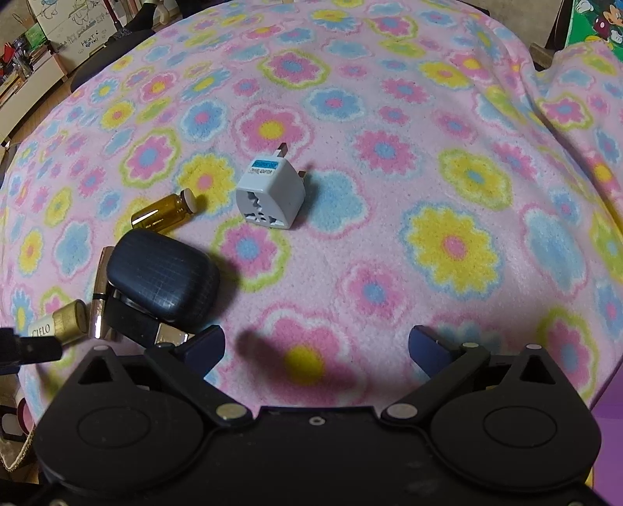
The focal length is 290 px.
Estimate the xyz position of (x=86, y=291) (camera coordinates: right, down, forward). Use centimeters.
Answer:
(-19.6, 2.8, 18.6)

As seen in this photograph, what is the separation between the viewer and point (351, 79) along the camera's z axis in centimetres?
24.3

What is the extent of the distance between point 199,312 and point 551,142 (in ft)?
1.212

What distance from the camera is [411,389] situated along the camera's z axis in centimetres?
14.0

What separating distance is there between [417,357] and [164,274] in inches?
5.63

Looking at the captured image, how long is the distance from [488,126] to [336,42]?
0.671 feet

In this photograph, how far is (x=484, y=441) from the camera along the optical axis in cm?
4.2

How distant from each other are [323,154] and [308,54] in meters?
0.159

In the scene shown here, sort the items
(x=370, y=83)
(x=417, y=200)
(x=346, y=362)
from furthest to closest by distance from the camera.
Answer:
(x=370, y=83)
(x=417, y=200)
(x=346, y=362)

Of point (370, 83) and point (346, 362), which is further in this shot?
point (370, 83)

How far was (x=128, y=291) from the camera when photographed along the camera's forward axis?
155 millimetres

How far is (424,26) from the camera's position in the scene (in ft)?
0.940

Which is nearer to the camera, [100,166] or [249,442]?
[249,442]

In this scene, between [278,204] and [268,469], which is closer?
[268,469]

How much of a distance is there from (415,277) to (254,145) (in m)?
0.159

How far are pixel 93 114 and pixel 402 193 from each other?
18.58 inches

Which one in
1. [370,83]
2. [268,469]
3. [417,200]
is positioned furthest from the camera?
[370,83]

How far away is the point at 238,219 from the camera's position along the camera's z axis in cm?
19.4

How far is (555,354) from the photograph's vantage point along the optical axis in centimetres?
13.3

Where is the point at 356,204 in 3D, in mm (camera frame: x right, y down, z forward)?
(24, -35, 186)

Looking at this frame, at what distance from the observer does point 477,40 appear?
276 mm

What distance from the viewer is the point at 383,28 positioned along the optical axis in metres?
0.291

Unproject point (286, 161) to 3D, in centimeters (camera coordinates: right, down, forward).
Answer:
(-1.9, -5.7, 16.6)
